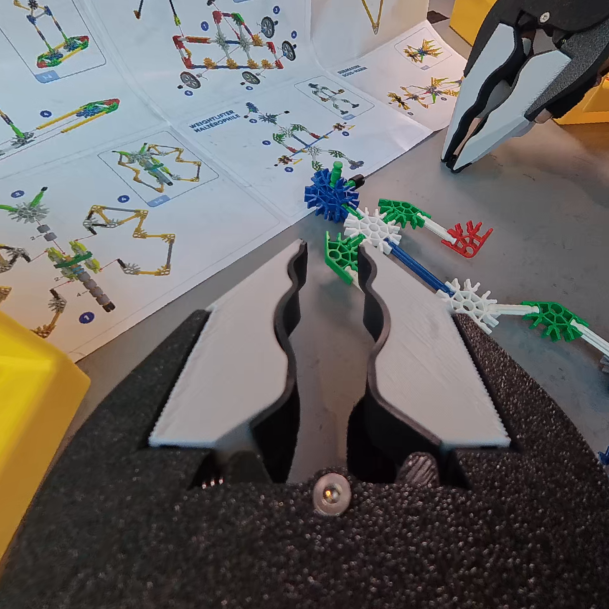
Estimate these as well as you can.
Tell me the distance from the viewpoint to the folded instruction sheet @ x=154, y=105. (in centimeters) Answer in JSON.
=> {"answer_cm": 28.5}
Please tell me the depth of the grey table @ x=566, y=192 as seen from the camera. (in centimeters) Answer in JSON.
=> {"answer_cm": 27.7}
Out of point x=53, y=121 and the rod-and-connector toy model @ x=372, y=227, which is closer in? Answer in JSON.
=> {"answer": "rod-and-connector toy model @ x=372, y=227"}
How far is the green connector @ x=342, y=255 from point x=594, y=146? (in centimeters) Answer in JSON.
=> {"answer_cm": 34.6}
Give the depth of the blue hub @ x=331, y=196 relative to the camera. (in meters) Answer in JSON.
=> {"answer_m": 0.222}
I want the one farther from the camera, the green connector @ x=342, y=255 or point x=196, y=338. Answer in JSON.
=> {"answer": "green connector @ x=342, y=255"}
